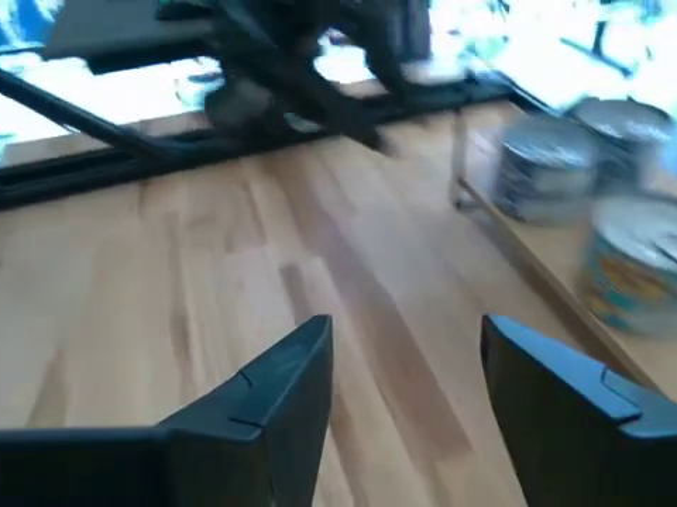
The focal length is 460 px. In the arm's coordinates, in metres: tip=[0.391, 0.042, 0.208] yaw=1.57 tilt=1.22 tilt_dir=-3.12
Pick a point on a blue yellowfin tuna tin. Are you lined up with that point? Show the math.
Blue yellowfin tuna tin: at (662, 255)
Where the gripper would land if it went straight down: below the image
Gap right in the image ≈ 0.167 m
Gap up in the image ≈ 0.148 m
Image right, in the arm's axes = (cos(yaw), sin(yaw)) = (cos(1.57), sin(1.57)) = (0.001, 1.000)
Image up, in the arm's axes = (-sin(yaw), cos(yaw)) = (-1.000, 0.001)
Move = gap right × image right + gap up × image up = 0.167 × (0.001, 1.000) + 0.148 × (-1.000, 0.001) = (-0.148, 0.167) m
Target = tip + move = (0.391, 0.042) + (-0.148, 0.167) = (0.243, 0.209) m
Distance to move = √((-0.148)² + 0.167²) = 0.223 m
Lined up (within 0.02 m)? 0.223 ≥ 0.02, so no
